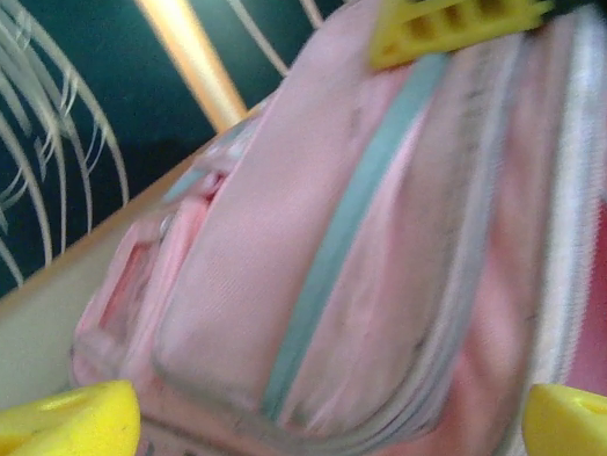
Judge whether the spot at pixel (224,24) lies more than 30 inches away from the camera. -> no
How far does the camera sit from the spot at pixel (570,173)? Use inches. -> 4.4 inches
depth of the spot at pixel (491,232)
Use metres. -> 0.124 metres
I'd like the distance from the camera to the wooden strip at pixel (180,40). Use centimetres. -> 48.4 centimetres
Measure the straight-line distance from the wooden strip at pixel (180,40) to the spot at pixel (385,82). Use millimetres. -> 376 millimetres
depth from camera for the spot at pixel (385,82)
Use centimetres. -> 17.2 centimetres
